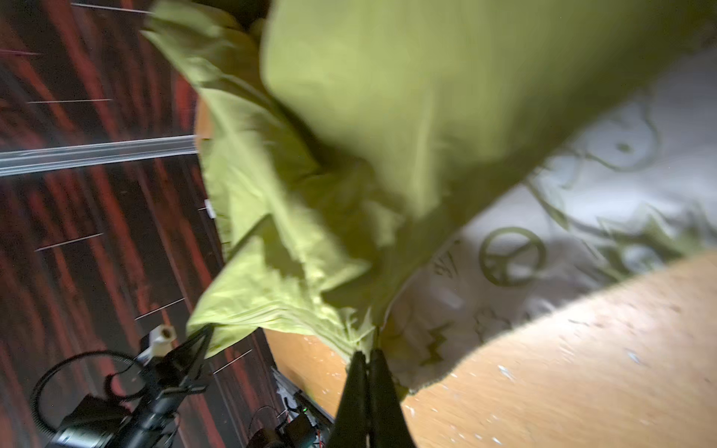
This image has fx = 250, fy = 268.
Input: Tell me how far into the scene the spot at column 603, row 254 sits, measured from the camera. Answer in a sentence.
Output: The depth is 112 mm.
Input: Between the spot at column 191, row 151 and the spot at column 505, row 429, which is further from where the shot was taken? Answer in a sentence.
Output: That's the spot at column 191, row 151.
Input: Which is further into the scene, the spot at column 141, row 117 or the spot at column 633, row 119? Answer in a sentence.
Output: It's the spot at column 141, row 117.
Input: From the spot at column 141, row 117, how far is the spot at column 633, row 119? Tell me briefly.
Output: Best guess: 871 mm.
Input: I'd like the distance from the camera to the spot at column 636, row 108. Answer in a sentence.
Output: The depth is 92 mm.
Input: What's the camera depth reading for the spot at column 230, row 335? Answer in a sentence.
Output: The camera is 479 mm from the spot at column 230, row 335.
